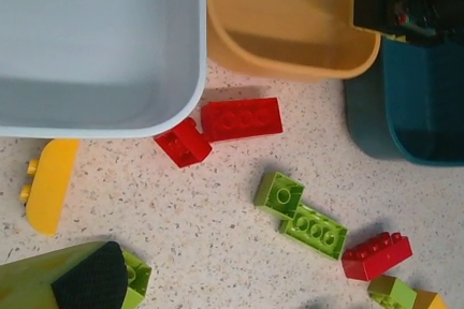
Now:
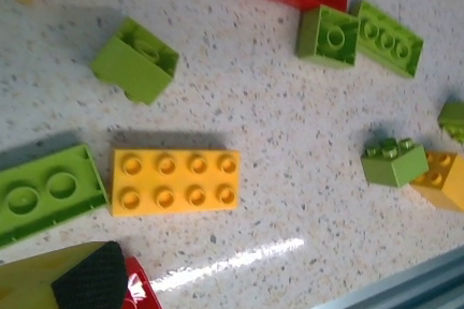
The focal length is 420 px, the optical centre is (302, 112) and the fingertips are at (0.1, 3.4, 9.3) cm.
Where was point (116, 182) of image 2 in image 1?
out of view
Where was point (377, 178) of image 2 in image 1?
out of view
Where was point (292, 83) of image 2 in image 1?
[241, 275]
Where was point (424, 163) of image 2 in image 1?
out of view
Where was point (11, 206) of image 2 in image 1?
out of view
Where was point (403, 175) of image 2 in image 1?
out of view
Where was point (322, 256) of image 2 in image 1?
out of view
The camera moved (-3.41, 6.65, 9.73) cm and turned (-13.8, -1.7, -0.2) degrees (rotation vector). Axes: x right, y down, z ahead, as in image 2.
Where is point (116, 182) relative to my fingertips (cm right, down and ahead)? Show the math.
Match in image 1: out of view, so can't triangulate
Depth ≈ 19.4 cm
Right of the camera = (x - centre x) · depth / focal length = (116 - 302) · 19.4 / 420 = -8.6 cm
Down from the camera = (y - centre y) · depth / focal length = (182 - 112) · 19.4 / 420 = 3.2 cm
From the fingertips = (right, down, depth) - fingertips = (-8.6, 3.2, 19.4) - (0.1, 3.4, 9.3) = (-8.7, -0.2, 10.1) cm
Between the fingers? no
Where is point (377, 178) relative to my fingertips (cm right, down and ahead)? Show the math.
Match in image 1: out of view, so can't triangulate
Depth ≈ 28.8 cm
Right of the camera = (x - centre x) · depth / focal length = (377 - 302) · 28.8 / 420 = 5.1 cm
Down from the camera = (y - centre y) · depth / focal length = (178 - 112) · 28.8 / 420 = 4.5 cm
From the fingertips = (right, down, depth) - fingertips = (5.1, 4.5, 28.8) - (0.1, 3.4, 9.3) = (5.0, 1.1, 19.5) cm
Between the fingers? no
